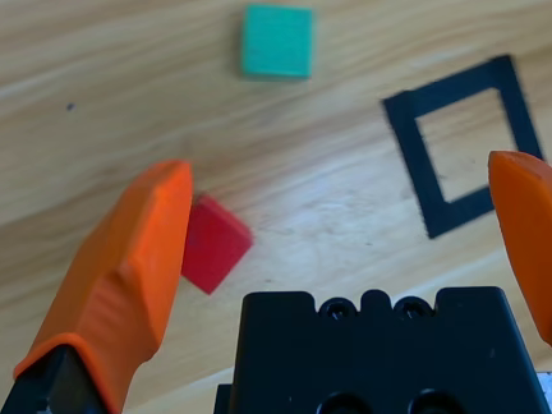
- Reading the objects left to right like words in a sentence, does the small matte teal-green cube seen at (279, 33) come before or after the square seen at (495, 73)?
= before
- Which side of the square needs a block so the small matte teal-green cube seen at (279, 33) can't slide sideways into it, left or right, from the camera's view?
= left
- If this photo were flipped upside down, would the red cube seen at (219, 239) appear below the small matte teal-green cube seen at (279, 33)?
= no
